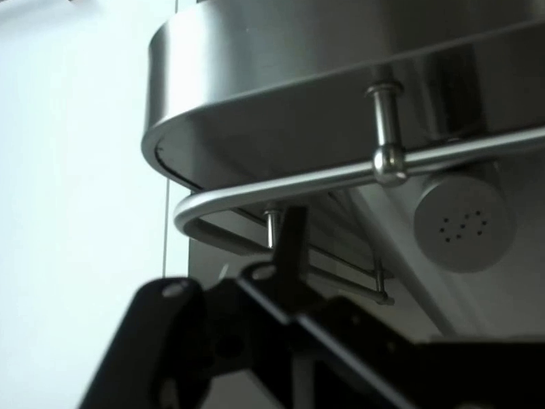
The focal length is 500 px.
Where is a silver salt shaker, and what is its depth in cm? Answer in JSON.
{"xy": [463, 224], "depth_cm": 17.6}
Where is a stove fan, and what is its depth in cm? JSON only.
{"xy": [339, 26], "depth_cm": 17.8}
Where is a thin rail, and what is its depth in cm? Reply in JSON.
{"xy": [516, 139], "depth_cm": 16.3}
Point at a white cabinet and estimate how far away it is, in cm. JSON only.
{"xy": [39, 150], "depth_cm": 44.5}
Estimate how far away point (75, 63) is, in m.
0.467
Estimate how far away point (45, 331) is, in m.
0.378
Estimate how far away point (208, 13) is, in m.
0.200
